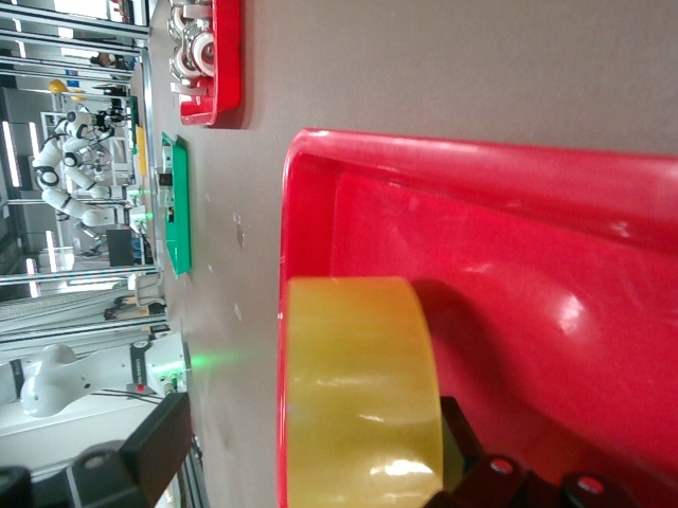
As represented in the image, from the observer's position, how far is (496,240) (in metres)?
0.153

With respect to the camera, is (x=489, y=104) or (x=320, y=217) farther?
(x=320, y=217)

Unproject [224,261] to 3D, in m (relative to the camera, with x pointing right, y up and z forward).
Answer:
(-0.178, -0.009, 0.621)

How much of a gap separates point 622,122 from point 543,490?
100 millimetres

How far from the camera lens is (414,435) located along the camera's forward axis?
126 millimetres

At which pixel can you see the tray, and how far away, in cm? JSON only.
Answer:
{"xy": [509, 275], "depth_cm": 14.9}

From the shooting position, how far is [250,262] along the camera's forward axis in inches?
18.91

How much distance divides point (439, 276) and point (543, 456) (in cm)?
7.9

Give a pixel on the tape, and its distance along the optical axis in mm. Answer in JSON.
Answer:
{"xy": [360, 402], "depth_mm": 128}

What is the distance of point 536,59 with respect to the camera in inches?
5.28

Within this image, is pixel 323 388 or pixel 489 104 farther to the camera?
pixel 489 104

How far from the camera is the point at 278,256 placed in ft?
1.279

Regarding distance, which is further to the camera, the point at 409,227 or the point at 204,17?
the point at 204,17

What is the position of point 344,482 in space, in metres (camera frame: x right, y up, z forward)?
(0.001, -0.069, 0.124)

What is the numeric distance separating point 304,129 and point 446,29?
0.309ft

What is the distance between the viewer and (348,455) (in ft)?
0.408

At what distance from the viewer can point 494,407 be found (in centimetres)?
16.0

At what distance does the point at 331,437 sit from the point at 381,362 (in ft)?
0.092

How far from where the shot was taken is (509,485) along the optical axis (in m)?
0.097
